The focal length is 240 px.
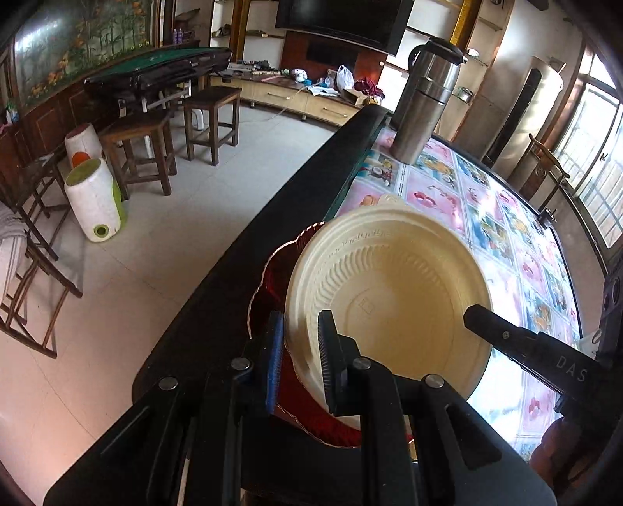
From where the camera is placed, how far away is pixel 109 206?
93.5 cm

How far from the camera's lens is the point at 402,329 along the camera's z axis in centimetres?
16.3

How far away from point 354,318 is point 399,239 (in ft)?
0.220

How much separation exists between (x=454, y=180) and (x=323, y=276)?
49.3 centimetres

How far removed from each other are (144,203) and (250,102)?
167.2 centimetres

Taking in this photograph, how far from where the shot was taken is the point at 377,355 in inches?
6.12

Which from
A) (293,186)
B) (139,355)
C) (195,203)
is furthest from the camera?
(195,203)

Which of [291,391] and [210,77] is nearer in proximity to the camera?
[291,391]

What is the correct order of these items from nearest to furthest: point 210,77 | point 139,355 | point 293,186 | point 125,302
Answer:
point 293,186 < point 139,355 < point 125,302 < point 210,77

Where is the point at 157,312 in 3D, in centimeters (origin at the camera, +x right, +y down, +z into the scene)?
(-60.8, 24.5, 88.1)

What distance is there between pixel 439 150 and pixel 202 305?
68.2cm

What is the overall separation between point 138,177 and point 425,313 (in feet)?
5.276

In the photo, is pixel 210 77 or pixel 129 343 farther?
pixel 210 77

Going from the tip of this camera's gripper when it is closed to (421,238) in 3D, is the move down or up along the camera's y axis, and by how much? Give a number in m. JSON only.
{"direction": "up", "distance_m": 0.047}

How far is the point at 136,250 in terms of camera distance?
1.023 metres

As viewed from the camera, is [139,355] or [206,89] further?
[206,89]

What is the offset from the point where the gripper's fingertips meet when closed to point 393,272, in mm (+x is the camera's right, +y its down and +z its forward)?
(72, -21, 45)

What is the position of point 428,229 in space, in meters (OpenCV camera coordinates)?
(0.096, -0.019, 0.160)

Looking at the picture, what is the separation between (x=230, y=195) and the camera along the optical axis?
4.366 ft

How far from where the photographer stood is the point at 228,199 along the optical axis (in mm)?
1311

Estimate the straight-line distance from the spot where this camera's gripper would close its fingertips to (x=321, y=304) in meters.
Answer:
0.029

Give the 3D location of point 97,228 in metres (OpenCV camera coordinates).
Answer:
(-1.074, -0.143, 0.937)

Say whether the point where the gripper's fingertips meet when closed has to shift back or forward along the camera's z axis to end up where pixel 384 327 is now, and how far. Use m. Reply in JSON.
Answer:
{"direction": "forward", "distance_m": 0.034}

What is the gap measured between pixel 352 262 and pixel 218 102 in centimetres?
143.4

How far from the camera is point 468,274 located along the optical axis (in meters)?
0.147

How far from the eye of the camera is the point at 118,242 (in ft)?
3.355

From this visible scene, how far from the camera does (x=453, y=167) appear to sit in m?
0.502
